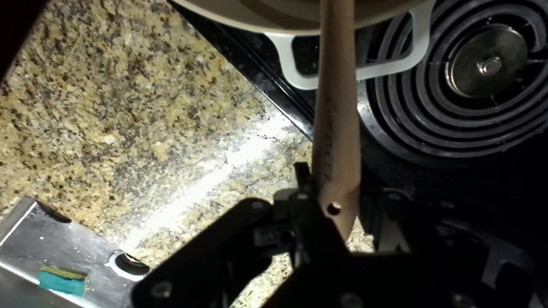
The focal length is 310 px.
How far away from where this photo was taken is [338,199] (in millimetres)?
147

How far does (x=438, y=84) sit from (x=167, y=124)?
30.3cm

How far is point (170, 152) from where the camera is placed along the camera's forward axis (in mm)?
416

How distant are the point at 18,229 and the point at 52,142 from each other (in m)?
0.507

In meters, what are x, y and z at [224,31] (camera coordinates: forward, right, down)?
(0.271, -0.044, -0.107)

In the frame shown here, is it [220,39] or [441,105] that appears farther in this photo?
[441,105]

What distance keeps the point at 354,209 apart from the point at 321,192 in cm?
1.8

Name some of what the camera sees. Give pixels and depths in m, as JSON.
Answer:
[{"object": "handle", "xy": [338, 107], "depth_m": 0.148}]

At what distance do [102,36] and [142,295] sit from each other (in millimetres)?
343

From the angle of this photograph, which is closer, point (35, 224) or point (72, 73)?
point (72, 73)

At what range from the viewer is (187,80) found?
1.182ft

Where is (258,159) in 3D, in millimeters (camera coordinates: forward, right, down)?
(416, -23, 7)

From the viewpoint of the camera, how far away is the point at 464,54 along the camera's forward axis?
10.55 inches

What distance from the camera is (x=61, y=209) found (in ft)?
1.595

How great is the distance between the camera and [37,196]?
474 millimetres

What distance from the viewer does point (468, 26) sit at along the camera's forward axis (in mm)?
257

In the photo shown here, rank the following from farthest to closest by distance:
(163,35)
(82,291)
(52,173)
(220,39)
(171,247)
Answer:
(82,291) → (171,247) → (52,173) → (163,35) → (220,39)

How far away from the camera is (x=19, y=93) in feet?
1.249
